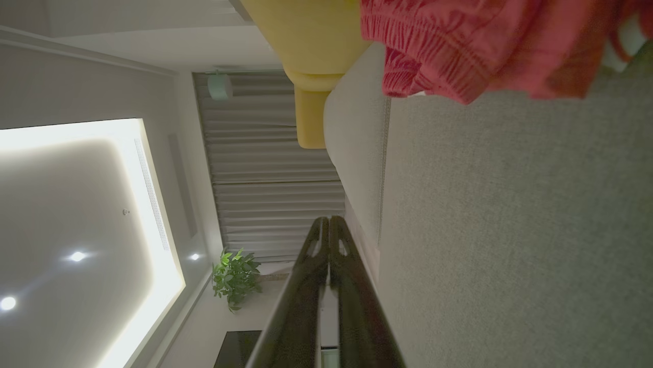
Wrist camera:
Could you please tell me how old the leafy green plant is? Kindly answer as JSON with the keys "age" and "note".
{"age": null, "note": "The plant's age can't be told from the photo."}
Of pixel (x=204, y=249) and pixel (x=181, y=312), which has the smaller depth?
pixel (x=181, y=312)
How far does pixel (x=192, y=151) lie from the point of view of this shot? I need it in meters.
3.5
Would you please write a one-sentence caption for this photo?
A sideways view from a gripper shows red clothing lying on a grey sofa in a lit living room.
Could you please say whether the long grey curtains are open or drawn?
They appear drawn.
Is it pixel (x=257, y=197) or pixel (x=405, y=140) that's closer to the camera?
pixel (x=405, y=140)
Distance from camera to the garment at pixel (x=459, y=45): does it exceed 0.06 m? Reply YES or NO.
YES
